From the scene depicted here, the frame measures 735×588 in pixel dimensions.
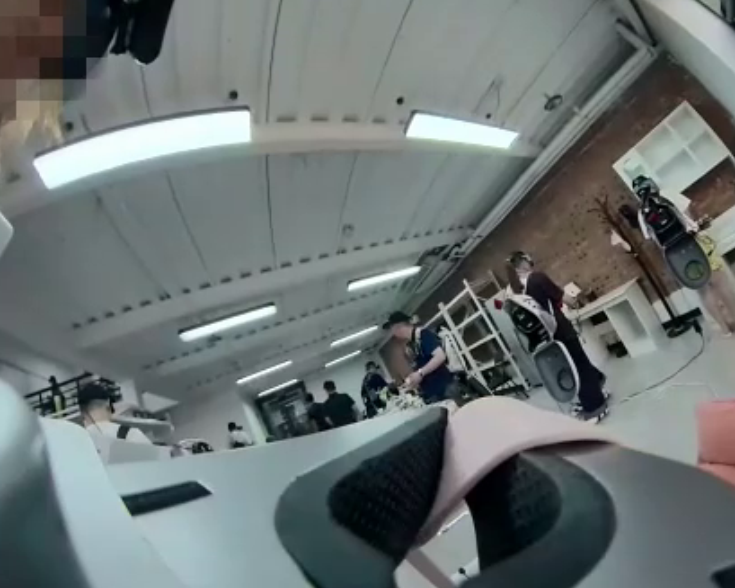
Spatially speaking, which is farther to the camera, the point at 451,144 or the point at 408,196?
the point at 408,196

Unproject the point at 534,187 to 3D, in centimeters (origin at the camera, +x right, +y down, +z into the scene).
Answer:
(244.6, -163.0, 339.4)

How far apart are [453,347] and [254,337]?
409.9 centimetres

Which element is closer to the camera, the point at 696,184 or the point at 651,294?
the point at 696,184

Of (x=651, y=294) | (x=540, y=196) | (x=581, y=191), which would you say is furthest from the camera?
(x=540, y=196)

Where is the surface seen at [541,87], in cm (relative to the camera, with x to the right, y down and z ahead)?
(173.8, -229.3, 207.4)

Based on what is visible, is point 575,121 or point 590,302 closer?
point 575,121

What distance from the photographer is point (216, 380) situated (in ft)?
20.158

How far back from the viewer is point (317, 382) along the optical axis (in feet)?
21.742

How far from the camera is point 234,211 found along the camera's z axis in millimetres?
2595

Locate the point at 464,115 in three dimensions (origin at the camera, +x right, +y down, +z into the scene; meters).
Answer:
(0.887, -1.827, 2.328)

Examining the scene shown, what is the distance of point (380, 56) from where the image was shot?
5.270ft

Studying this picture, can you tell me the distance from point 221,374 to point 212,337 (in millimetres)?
1898

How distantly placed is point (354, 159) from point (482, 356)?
4115mm

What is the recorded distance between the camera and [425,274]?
5368 millimetres

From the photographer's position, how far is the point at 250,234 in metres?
2.986

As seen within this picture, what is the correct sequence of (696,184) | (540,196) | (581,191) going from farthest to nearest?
(540,196) → (581,191) → (696,184)

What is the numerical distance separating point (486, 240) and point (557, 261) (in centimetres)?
147.2

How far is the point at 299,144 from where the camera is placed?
1910mm

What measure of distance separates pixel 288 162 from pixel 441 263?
3.528 m

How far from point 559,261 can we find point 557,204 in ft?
2.892

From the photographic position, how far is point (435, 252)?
4.907m

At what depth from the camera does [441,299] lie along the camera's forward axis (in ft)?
19.264
